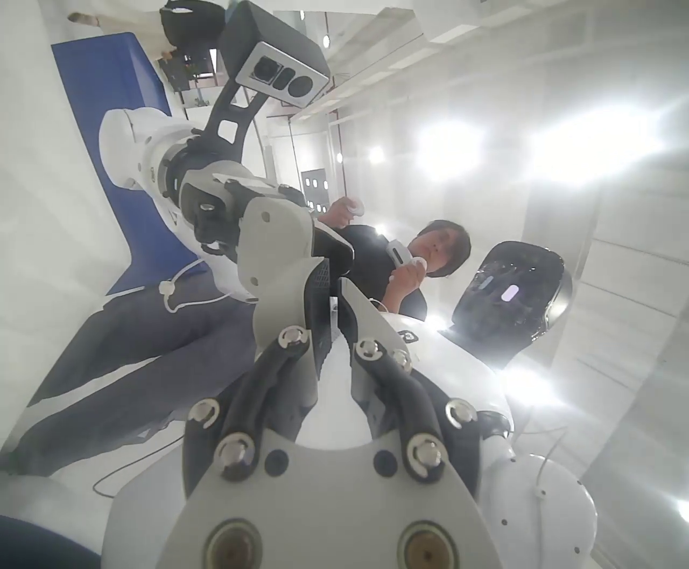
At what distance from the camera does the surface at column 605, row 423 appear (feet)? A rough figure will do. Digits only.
13

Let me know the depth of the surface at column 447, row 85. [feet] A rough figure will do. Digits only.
16

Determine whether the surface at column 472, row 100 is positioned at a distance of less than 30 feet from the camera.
yep

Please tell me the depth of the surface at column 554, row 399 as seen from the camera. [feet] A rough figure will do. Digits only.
15

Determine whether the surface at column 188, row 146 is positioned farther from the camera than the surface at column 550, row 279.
nope

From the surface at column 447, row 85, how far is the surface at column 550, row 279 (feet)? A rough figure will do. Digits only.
20

